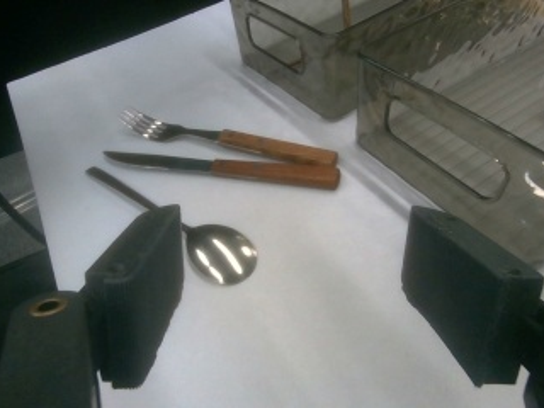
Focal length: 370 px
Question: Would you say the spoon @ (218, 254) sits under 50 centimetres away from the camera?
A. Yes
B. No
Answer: A

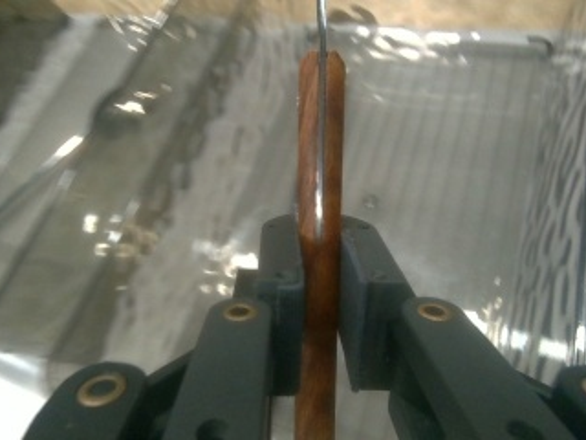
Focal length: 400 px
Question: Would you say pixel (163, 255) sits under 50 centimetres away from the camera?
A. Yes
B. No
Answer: A

